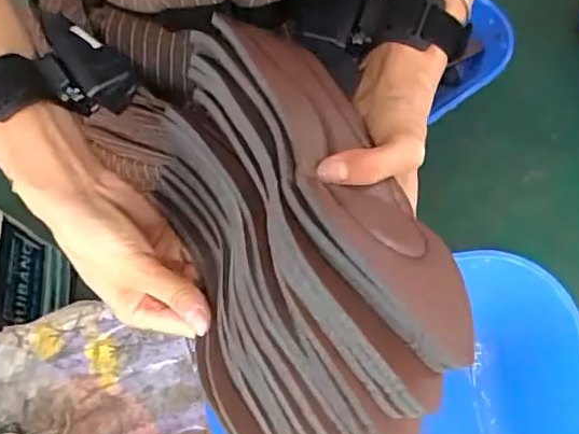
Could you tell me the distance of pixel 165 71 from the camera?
1.462 ft

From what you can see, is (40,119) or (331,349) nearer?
(331,349)

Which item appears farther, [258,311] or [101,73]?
[101,73]

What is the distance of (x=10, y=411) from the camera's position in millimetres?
617

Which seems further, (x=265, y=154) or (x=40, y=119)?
(x=40, y=119)

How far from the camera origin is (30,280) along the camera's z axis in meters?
1.142

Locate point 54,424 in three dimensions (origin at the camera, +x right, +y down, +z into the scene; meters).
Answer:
(-0.237, 0.210, 0.607)

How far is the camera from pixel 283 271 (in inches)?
11.35

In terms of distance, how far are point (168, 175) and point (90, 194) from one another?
0.076m

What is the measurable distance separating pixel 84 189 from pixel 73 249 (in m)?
0.037

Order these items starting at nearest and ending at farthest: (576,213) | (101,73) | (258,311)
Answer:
(258,311) < (101,73) < (576,213)

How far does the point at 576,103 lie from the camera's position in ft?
4.980

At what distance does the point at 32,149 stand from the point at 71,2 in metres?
0.153

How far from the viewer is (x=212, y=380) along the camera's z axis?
33.4 cm

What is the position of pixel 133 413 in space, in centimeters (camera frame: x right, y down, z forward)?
(-15.9, 19.9, 60.8)

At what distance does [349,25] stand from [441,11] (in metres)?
0.058

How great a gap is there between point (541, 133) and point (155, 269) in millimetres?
1330

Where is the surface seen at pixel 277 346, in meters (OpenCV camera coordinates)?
(-0.006, 0.063, 0.287)

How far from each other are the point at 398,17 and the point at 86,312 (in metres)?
0.454

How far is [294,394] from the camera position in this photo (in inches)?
11.35

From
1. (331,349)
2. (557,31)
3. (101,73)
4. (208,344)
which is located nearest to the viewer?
(331,349)

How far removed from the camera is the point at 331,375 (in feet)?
0.881

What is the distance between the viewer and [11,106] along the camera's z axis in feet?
1.185
